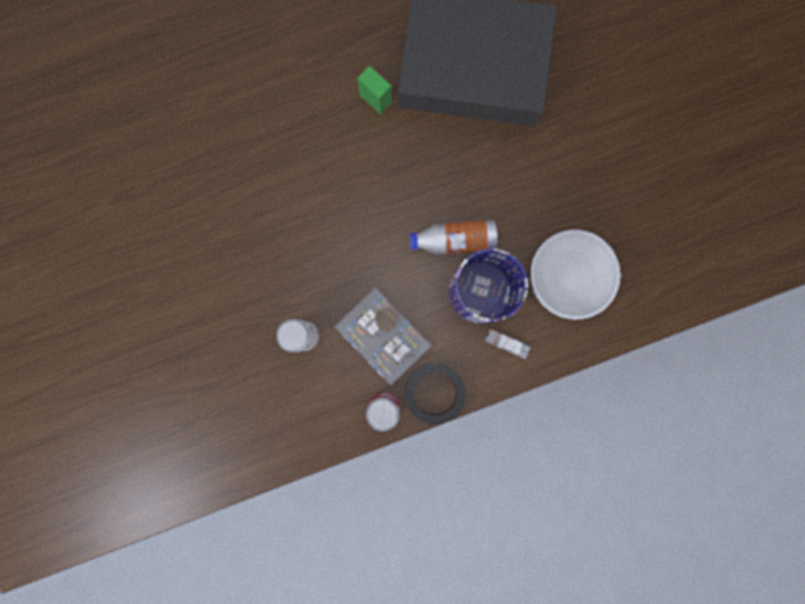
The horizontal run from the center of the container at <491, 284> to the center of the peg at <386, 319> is 17.8 centimeters.
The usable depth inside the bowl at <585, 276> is 3.9 centimeters.
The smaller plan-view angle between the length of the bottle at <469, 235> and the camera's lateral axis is 4 degrees.
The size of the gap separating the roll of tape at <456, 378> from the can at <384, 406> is 1.3 centimeters.
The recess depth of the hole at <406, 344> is 1.1 centimeters.
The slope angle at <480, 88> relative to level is 0 degrees.
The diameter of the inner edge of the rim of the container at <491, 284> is 11.0 centimeters.
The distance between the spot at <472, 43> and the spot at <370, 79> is 19.2 centimeters.
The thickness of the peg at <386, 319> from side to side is 4.1 centimeters.
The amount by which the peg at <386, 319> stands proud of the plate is 3.2 centimeters.
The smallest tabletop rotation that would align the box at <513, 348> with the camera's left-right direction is 24 degrees.
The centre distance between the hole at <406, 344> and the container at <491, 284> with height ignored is 16.6 centimeters.
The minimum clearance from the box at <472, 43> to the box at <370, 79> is 1.4 centimeters.
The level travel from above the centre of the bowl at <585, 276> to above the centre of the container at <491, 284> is 16.7 centimeters.
